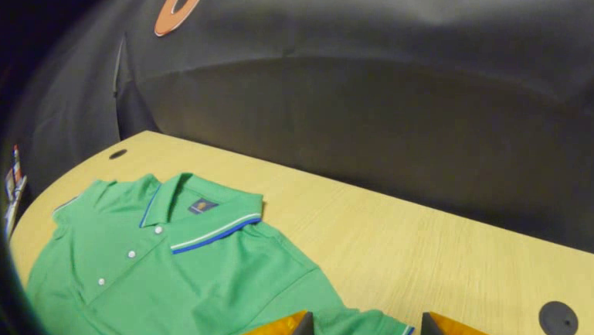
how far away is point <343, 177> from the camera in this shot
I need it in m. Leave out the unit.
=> 0.348
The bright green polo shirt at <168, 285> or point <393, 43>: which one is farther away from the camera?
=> point <393, 43>
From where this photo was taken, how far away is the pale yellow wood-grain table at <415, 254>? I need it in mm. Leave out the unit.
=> 193
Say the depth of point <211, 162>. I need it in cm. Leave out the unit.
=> 41.8
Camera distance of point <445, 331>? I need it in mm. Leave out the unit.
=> 81
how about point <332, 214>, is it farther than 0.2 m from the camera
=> yep
